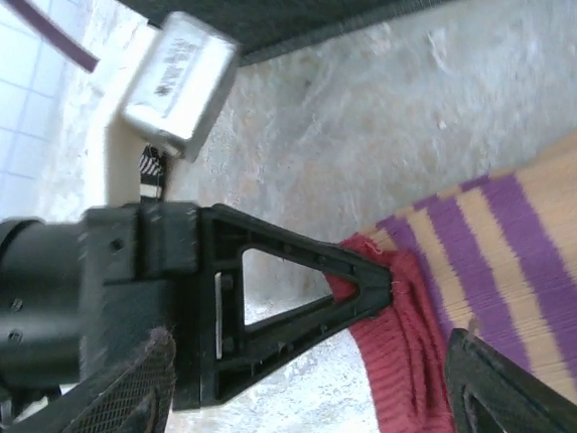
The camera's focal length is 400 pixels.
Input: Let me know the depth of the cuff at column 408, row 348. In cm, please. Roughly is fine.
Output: 15 cm
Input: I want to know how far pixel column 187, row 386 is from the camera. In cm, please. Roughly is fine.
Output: 12 cm
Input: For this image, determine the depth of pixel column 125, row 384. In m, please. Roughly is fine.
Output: 0.07 m
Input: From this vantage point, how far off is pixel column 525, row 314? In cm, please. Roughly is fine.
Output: 13 cm
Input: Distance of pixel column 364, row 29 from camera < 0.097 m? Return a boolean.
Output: false
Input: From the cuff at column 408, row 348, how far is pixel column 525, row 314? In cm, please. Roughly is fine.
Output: 4 cm
